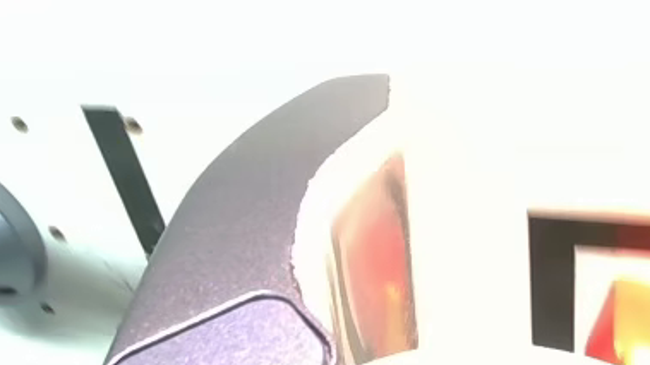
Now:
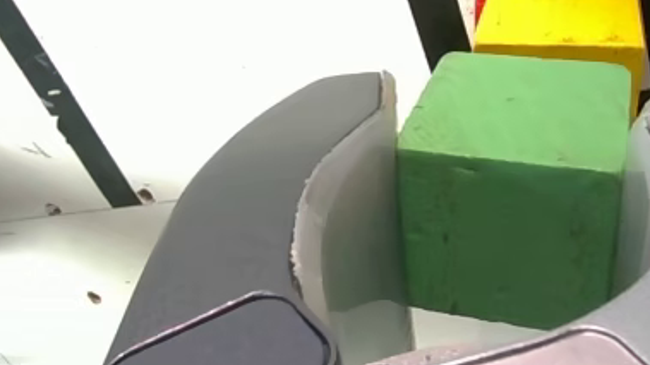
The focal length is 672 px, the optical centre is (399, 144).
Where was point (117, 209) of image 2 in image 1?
hidden
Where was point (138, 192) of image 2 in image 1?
hidden
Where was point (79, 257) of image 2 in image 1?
hidden
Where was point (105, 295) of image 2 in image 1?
out of view
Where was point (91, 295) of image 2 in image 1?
out of view
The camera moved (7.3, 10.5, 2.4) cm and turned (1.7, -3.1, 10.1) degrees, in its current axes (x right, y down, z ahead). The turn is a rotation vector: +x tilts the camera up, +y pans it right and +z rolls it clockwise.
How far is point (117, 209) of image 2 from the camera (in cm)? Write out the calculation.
Same point in image 1: hidden, so can't triangulate
Depth ≈ 34.8 cm
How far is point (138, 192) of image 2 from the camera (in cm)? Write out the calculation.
Same point in image 1: hidden, so can't triangulate
Depth ≈ 33.8 cm
